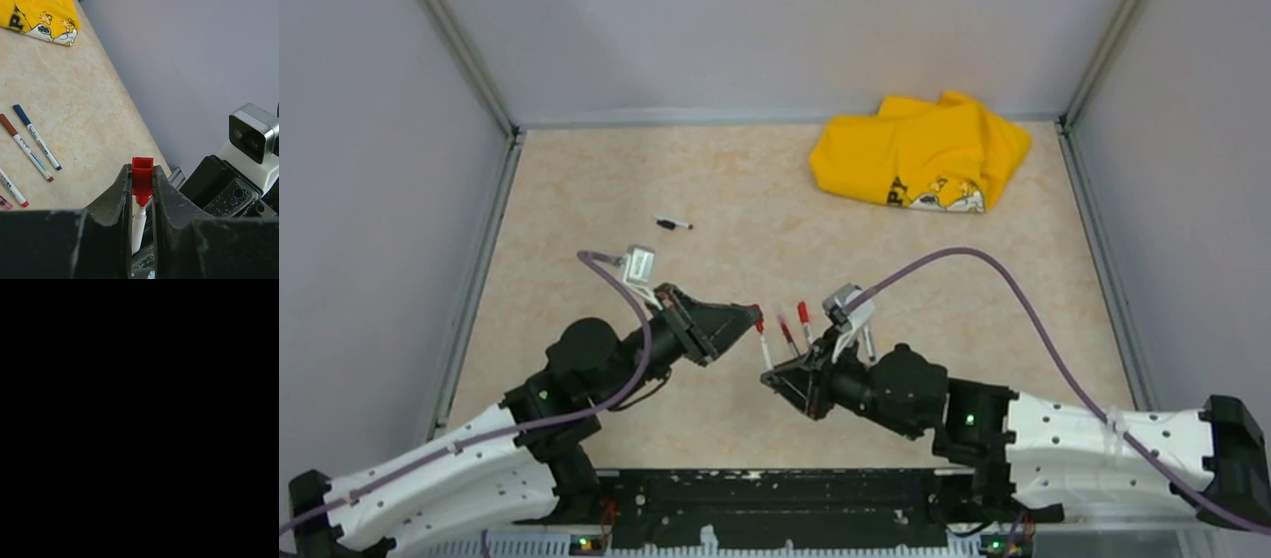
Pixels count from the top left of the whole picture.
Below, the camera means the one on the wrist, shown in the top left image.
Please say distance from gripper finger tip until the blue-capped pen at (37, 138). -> 330 mm
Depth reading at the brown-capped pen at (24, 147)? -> 388 mm
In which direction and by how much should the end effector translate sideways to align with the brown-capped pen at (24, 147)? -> 202 mm to the left
